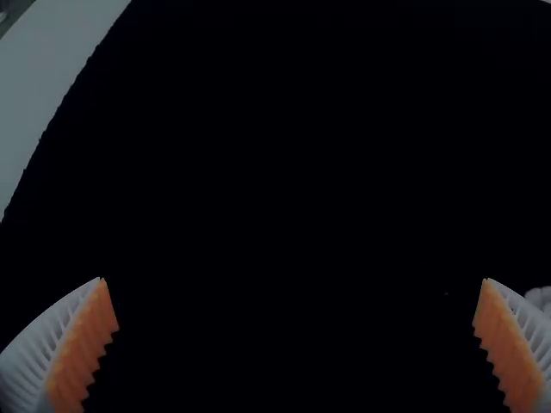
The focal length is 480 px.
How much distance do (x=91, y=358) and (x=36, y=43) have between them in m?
0.519

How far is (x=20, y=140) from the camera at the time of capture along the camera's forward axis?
14.17 inches

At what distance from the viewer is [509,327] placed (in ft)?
0.344

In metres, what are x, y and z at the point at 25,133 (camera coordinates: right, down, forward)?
(-0.257, -0.076, 0.366)

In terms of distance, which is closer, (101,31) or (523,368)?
(523,368)

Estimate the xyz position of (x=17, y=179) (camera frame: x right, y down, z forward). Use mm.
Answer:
(-239, -30, 331)

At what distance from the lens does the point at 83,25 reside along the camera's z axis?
48.6 cm

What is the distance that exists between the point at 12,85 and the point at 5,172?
0.146 meters

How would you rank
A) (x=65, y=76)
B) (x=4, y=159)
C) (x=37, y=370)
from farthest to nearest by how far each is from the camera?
(x=65, y=76) > (x=4, y=159) > (x=37, y=370)

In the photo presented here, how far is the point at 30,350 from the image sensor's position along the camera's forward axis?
8.8 cm

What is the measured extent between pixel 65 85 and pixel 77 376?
0.401m

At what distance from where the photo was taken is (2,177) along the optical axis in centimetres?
33.1

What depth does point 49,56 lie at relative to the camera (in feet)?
1.459

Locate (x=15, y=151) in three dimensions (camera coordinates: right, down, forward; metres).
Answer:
(-0.258, -0.057, 0.351)

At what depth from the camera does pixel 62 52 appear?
448 millimetres

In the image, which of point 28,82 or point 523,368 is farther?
point 28,82

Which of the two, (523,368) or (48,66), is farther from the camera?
(48,66)

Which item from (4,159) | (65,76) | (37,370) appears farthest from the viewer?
(65,76)

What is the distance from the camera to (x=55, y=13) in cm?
51.4

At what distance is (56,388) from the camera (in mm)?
84

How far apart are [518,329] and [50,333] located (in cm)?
11.4

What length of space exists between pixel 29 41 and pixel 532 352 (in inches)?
23.80
